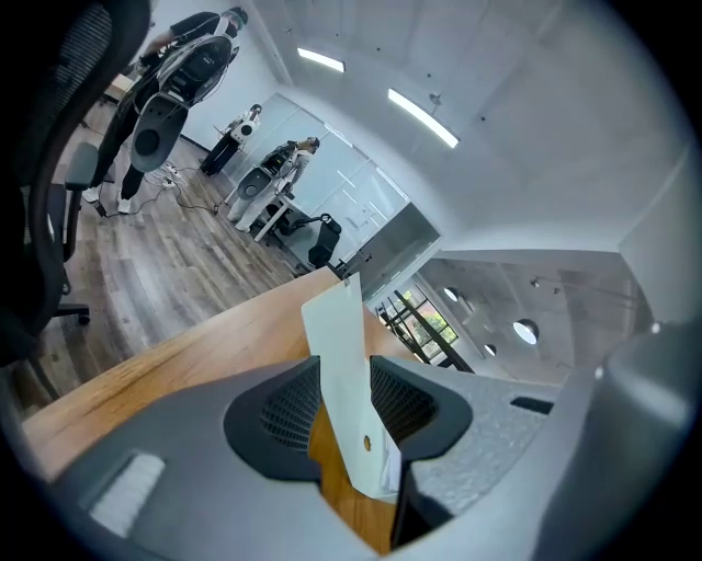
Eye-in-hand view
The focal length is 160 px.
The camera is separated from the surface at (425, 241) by 3.48 metres.
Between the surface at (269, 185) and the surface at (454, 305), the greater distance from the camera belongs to the surface at (454, 305).
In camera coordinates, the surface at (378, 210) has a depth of 2.91 metres.
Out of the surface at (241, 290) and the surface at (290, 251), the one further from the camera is the surface at (290, 251).
